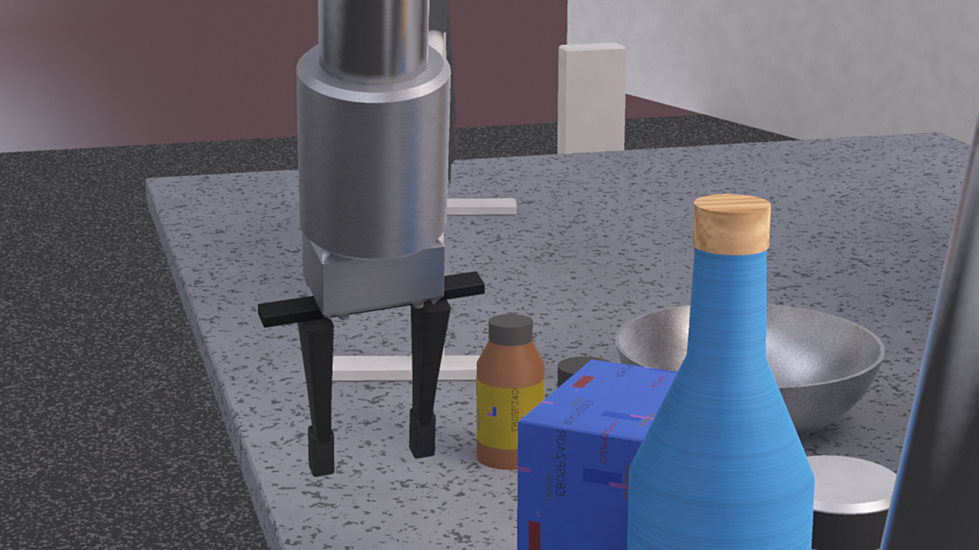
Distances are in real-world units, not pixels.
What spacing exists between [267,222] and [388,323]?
1.181 ft

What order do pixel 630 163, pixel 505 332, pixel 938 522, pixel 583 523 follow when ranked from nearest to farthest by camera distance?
pixel 938 522, pixel 583 523, pixel 505 332, pixel 630 163

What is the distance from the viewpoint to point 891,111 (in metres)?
5.18

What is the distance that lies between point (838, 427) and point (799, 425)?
8.1 cm

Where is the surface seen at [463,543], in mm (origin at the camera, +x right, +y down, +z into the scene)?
(-16, 166, 1121)

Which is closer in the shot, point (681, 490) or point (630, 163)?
point (681, 490)

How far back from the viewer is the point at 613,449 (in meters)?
0.81

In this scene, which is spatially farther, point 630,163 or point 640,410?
point 630,163

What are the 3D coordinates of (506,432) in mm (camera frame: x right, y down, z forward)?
(12, 106, 1225)

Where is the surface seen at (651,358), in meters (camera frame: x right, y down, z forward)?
(0.120, 0.062, 1.354)

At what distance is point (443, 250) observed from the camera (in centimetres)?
78.7

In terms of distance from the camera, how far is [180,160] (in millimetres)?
5234

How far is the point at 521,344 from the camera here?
1218 mm

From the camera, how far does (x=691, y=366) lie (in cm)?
72.8

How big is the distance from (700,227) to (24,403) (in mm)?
2795

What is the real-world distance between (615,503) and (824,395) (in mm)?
443

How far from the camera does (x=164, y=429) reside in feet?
10.53

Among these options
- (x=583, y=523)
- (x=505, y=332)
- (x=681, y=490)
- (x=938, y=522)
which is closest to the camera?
(x=938, y=522)

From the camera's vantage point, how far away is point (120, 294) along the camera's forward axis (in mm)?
3985

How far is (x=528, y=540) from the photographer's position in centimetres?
83.8

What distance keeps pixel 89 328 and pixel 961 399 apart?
341.6 centimetres

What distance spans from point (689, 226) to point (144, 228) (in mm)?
2879

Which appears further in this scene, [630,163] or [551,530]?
[630,163]
